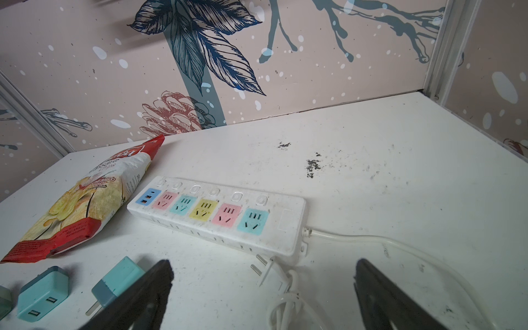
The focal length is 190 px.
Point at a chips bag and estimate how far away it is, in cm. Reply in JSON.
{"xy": [81, 212], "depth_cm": 29.3}
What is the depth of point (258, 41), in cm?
46.8
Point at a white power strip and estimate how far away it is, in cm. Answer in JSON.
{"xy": [248, 220], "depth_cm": 24.5}
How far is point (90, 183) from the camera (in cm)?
35.5
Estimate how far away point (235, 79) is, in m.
0.52
